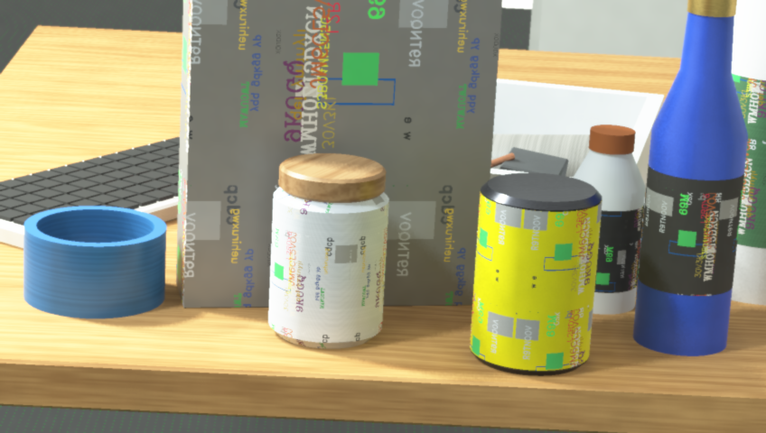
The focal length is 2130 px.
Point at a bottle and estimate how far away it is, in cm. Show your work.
Pixel: (694, 195)
Edges: (648, 172), (742, 181)
Apparent span = √((742 − 648)² + (181 − 172)²) = 94 px
Actual span ≈ 5.8 cm
Distance = focal length × actual span / apparent span = 2130 × 5.8 / 94 = 131.4 cm
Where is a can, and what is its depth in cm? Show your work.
Pixel: (535, 273)
Edges: (526, 375), (543, 173)
Apparent span = √((543 − 526)² + (375 − 173)²) = 203 px
Actual span ≈ 12.5 cm
Distance = focal length × actual span / apparent span = 2130 × 12.5 / 203 = 131.2 cm
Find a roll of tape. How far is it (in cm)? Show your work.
Pixel: (94, 266)
Edges: (23, 262), (164, 262)
Apparent span = 164 − 23 = 141 px
Actual span ≈ 9.0 cm
Distance = focal length × actual span / apparent span = 2130 × 9.0 / 141 = 136.0 cm
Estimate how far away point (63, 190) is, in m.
1.569
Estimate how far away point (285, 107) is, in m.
1.354
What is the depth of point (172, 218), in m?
1.567
